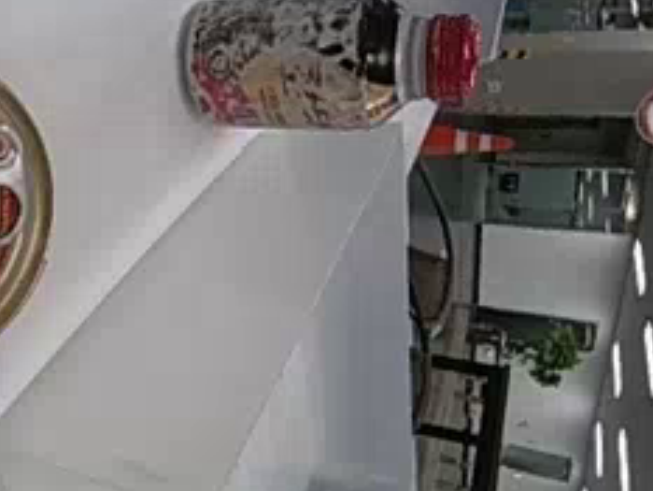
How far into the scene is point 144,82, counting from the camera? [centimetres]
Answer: 26.0
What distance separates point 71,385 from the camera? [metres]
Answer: 0.209
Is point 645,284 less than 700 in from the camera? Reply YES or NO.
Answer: YES.
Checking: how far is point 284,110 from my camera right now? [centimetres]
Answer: 28.1
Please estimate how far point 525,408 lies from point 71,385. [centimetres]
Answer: 1210.9
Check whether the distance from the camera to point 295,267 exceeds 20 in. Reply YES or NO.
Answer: NO.
